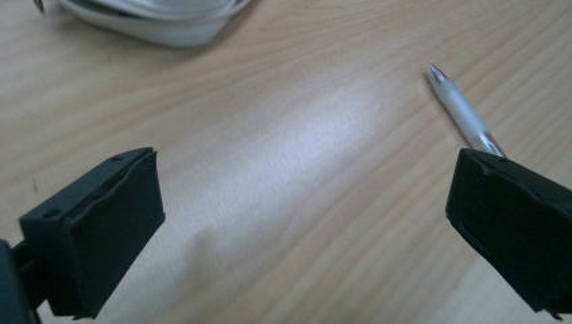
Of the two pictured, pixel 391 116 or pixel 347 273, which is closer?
pixel 347 273

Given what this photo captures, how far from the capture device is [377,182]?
0.154 metres

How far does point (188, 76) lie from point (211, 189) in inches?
2.77

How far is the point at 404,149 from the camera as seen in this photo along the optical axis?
16.4 cm

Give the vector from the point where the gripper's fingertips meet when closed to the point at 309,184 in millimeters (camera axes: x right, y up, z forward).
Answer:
(2, -9, 38)

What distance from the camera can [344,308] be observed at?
0.128 meters

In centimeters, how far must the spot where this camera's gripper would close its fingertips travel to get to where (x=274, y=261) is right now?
5.0

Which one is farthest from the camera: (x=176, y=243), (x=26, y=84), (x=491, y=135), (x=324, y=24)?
(x=324, y=24)

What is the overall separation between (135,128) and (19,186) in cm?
5.5

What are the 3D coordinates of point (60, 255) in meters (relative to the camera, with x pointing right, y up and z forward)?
(-0.043, -0.018, 0.056)

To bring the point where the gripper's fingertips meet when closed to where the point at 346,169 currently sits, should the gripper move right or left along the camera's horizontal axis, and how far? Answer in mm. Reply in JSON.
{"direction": "right", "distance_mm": 22}

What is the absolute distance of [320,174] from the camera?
152mm

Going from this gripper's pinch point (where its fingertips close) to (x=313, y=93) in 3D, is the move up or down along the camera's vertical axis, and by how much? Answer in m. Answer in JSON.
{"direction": "up", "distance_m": 0.042}

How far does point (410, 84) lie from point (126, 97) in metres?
0.168

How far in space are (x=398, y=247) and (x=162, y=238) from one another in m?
0.110

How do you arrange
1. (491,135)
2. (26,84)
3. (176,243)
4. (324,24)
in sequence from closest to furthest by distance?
1. (176,243)
2. (26,84)
3. (491,135)
4. (324,24)

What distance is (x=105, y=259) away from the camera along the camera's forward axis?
0.064 m

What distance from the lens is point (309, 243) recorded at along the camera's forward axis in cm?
13.7

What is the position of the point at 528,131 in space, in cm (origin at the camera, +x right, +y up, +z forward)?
(15.0, 1.9, 18.1)

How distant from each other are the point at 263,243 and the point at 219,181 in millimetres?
37

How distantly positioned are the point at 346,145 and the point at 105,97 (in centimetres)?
13.2

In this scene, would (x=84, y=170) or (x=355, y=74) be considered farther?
(x=355, y=74)

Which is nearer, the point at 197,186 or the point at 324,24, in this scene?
the point at 197,186

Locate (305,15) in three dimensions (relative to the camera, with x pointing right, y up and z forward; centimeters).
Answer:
(1.3, 10.0, 19.9)

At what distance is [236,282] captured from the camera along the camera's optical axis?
0.127 meters

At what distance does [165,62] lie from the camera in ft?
0.556

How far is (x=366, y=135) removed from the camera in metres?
0.165
